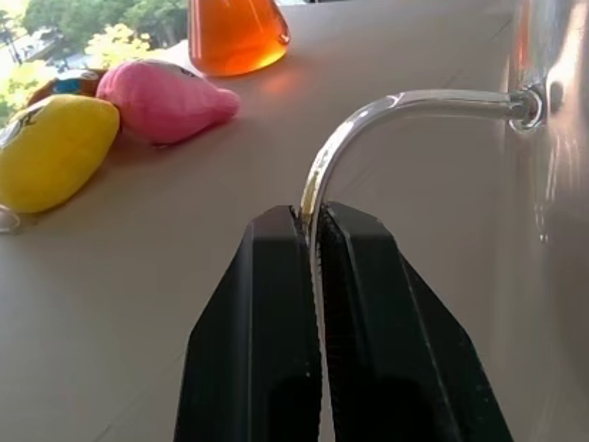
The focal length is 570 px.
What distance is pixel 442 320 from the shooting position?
72 millimetres

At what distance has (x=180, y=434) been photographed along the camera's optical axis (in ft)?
0.20

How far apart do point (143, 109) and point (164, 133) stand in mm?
25

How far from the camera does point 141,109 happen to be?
0.40m

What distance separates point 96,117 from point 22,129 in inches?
1.95

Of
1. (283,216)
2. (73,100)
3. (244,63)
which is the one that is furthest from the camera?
(244,63)

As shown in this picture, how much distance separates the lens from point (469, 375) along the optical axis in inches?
2.64

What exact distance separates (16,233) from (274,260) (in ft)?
1.16

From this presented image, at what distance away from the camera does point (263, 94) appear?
0.50 metres

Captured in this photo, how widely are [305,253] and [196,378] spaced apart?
0.02 metres

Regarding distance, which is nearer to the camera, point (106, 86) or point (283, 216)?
point (283, 216)

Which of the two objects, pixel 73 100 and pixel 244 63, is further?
pixel 244 63

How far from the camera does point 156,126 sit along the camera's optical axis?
405mm

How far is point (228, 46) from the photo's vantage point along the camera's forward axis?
516 millimetres

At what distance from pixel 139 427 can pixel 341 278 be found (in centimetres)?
15.8

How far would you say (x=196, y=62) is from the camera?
0.53 meters

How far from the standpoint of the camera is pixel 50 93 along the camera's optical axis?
421mm

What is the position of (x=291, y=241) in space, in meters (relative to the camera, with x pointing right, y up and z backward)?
(0.000, -0.003, -0.079)

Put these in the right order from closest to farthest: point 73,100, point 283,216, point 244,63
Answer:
point 283,216 < point 73,100 < point 244,63

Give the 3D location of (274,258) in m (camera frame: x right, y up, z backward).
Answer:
(-0.003, -0.005, -0.075)

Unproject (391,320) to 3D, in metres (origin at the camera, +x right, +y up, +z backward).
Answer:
(0.012, -0.012, -0.069)

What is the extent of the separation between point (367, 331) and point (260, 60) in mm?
497
